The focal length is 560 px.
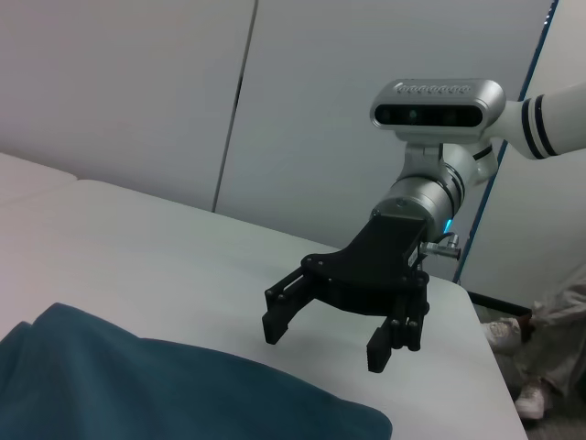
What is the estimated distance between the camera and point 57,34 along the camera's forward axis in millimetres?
800

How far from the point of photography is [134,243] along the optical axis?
64.1 centimetres

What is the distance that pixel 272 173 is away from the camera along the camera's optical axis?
813 millimetres

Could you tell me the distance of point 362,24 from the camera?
2.421ft

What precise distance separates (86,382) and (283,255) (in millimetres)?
371

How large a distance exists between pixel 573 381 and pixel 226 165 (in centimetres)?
147.8

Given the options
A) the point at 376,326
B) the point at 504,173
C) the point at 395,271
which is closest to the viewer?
the point at 395,271

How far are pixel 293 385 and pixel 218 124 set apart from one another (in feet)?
1.566

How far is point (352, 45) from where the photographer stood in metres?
0.747

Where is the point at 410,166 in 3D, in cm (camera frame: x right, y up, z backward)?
(11.6, 5.3, -52.2)

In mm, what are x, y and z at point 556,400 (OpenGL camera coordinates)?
(912, -599, -1908)

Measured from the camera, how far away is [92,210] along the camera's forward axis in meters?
0.712

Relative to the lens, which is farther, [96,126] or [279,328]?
[96,126]

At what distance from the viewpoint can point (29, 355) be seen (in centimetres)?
39.2

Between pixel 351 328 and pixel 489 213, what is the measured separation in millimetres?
2204

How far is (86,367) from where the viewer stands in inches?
15.42

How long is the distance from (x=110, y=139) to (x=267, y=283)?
37.5 cm

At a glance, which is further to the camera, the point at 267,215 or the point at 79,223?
the point at 267,215

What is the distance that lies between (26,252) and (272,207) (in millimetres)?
365

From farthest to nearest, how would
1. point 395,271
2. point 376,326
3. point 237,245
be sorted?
point 237,245, point 376,326, point 395,271

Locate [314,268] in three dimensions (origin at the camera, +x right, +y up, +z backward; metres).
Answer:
(0.020, -0.032, -0.401)

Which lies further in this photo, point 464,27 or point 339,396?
point 464,27

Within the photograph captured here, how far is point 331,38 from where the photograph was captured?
748 mm
